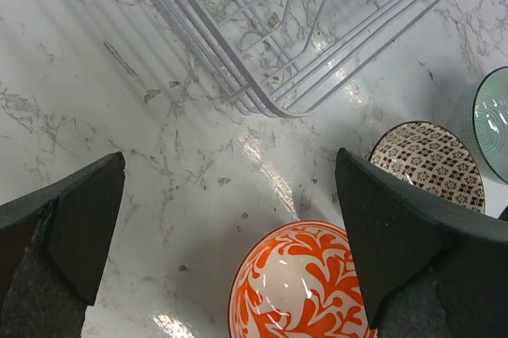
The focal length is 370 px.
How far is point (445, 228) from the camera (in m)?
0.073
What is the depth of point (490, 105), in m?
0.360
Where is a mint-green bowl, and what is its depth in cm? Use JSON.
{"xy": [487, 122], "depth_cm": 36.1}
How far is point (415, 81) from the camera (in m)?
0.373
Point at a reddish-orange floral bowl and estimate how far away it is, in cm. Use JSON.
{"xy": [295, 287], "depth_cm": 29.0}
